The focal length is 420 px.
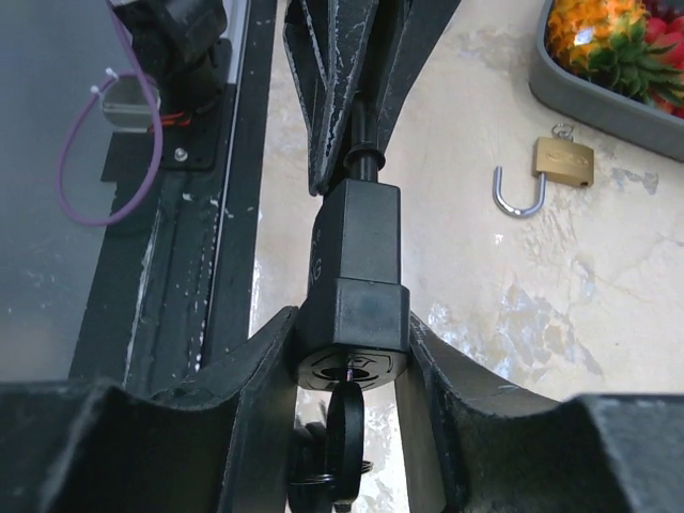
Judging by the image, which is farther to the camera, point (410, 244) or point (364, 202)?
point (410, 244)

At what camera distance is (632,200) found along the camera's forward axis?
47.8cm

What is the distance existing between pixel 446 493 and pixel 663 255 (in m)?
0.503

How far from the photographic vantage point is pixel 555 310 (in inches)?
16.52

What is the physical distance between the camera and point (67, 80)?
492 millimetres

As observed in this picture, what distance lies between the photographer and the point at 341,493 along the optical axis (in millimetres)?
98

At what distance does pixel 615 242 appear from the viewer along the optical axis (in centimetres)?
45.5

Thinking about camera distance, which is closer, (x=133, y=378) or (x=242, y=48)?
(x=133, y=378)

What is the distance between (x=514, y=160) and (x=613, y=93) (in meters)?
0.122

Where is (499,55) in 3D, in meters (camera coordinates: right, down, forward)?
(0.200, -0.279, 0.559)

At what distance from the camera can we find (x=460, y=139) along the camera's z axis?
49.8 cm

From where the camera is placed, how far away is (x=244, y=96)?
50.6 cm

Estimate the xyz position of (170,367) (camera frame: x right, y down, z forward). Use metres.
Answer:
(-0.161, 0.093, 0.373)

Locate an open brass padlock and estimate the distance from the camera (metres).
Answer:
[558, 162], 0.475 metres

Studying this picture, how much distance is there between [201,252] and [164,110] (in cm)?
18.2

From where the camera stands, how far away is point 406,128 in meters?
0.500

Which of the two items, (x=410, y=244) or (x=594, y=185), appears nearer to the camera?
(x=410, y=244)

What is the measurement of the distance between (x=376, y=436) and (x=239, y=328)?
158 millimetres
